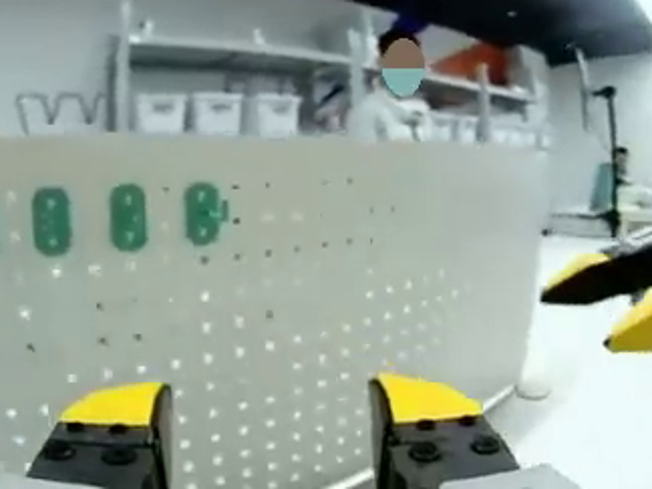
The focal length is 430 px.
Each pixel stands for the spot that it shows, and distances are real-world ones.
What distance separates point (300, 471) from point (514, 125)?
13.865 ft

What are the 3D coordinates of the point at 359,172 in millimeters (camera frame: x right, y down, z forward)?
(29, -61, 360)

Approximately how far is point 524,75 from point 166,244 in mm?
5372

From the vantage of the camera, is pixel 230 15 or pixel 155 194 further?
pixel 230 15

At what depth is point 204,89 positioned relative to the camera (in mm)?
2674

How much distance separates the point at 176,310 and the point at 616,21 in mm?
5315

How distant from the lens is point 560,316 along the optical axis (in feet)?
2.886

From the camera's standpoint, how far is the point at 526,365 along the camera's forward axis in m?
0.677

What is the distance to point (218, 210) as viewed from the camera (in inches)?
11.54

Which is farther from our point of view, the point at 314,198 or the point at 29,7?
the point at 29,7

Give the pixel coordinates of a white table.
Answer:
[620, 435]

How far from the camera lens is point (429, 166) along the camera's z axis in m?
0.412

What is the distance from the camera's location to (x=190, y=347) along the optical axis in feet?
0.975

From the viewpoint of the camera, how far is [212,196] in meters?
0.289

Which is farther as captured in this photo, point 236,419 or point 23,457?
point 236,419

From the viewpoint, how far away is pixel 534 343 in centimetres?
76.6

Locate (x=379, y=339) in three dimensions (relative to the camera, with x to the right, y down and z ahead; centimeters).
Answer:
(5.3, 9.2, 40.6)

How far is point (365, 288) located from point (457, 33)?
14.835 feet
